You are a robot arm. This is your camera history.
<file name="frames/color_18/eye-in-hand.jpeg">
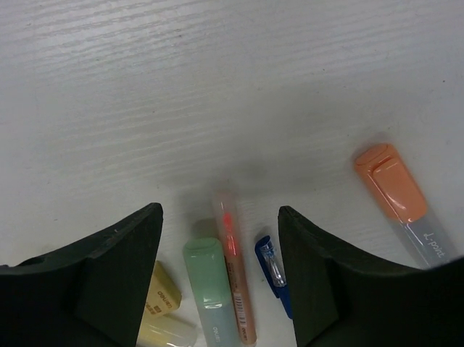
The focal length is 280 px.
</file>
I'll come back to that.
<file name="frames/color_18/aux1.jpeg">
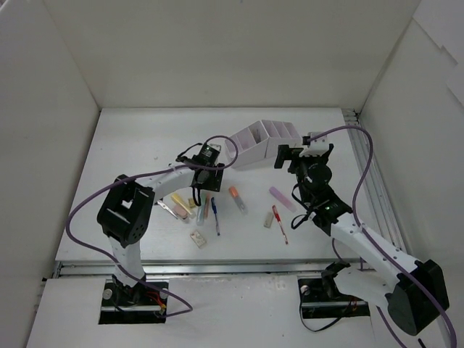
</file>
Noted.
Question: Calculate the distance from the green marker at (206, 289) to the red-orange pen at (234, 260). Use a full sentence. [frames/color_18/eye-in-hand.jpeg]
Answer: Between the green marker at (206, 289) and the red-orange pen at (234, 260), the distance is 24 millimeters.

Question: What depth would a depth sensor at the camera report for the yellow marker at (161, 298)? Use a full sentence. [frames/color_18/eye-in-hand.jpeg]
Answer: Judging by eye, the yellow marker at (161, 298) is 179 millimeters from the camera.

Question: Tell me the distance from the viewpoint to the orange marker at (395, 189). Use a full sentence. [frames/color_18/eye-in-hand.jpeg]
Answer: The z-distance from the camera to the orange marker at (395, 189) is 150 millimeters.

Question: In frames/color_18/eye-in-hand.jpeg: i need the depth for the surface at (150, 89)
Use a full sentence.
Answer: The surface at (150, 89) lies at roughly 146 millimeters from the camera.

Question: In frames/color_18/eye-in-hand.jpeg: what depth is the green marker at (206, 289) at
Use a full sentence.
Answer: The estimated depth of the green marker at (206, 289) from the camera is 172 millimeters.

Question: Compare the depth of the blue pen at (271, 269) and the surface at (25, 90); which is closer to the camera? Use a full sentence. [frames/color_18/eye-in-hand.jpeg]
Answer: The nearer to the camera, of the blue pen at (271, 269) and the surface at (25, 90), is the surface at (25, 90).

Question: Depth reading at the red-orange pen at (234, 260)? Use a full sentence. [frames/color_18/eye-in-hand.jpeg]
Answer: The depth at the red-orange pen at (234, 260) is 173 millimeters.

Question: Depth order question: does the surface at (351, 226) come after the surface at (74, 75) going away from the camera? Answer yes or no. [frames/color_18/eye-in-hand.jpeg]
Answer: Yes.

